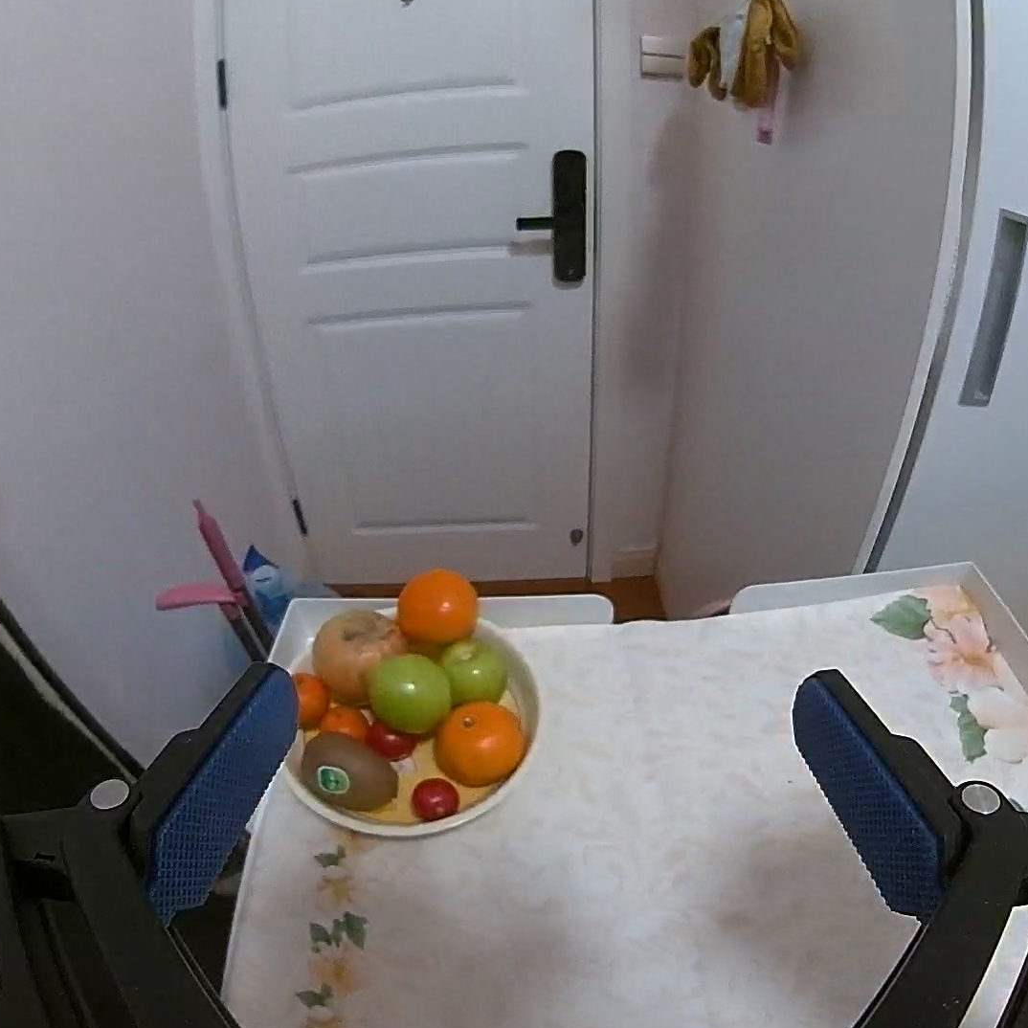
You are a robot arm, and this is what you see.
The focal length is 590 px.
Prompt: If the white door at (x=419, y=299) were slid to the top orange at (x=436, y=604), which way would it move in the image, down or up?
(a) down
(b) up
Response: (a) down

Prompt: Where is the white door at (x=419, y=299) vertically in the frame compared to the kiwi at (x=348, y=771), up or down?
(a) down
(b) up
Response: (b) up

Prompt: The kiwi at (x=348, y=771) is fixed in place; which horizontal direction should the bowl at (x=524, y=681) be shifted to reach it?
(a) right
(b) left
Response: (b) left

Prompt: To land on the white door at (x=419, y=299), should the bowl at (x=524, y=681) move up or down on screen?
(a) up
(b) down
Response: (a) up

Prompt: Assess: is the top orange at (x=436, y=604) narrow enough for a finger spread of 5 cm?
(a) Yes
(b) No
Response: (b) No

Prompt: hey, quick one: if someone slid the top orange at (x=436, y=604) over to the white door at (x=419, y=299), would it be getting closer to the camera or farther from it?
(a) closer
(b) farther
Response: (b) farther

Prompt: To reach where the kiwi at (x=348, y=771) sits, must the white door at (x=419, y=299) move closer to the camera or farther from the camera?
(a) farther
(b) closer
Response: (b) closer

